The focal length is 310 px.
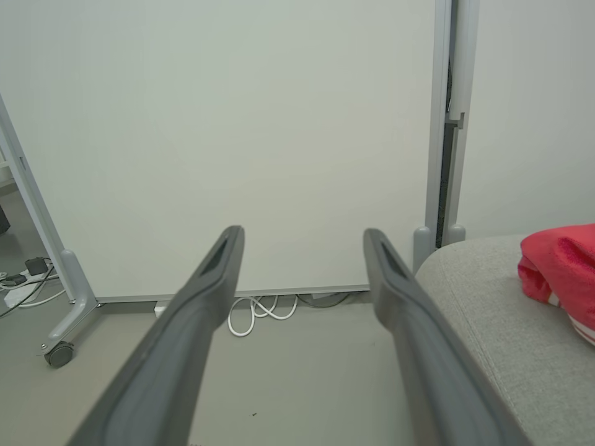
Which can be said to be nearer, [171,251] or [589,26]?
[589,26]

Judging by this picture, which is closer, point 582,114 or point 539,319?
point 539,319

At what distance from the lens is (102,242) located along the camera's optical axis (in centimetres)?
82.2

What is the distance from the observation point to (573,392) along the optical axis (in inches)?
8.51

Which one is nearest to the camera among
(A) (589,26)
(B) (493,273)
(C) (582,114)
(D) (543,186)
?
(B) (493,273)

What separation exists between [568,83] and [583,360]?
23.19 inches

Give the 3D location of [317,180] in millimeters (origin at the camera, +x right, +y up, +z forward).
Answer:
(45, 97, 698)

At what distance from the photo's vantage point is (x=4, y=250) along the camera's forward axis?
5.261 feet

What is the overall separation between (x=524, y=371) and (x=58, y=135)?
94.0cm

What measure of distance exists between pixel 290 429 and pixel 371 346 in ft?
0.86

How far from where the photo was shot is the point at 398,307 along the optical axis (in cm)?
7.5

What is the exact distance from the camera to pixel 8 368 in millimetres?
782

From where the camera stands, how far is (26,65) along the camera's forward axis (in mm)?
642

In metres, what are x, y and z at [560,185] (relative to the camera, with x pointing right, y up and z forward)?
(0.589, 0.084, 0.648)

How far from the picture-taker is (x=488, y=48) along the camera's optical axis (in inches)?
21.69

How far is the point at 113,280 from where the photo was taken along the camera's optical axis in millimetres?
875

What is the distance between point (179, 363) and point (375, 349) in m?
0.73

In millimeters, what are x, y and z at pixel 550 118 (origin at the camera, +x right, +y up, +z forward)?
(517, 216, 591)

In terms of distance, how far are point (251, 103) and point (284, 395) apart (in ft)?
2.02

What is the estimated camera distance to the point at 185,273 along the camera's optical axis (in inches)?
33.10

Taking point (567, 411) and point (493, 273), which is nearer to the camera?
point (567, 411)

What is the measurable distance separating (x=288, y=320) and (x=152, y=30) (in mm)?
740

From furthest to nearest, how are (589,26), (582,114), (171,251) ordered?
(171,251) → (582,114) → (589,26)
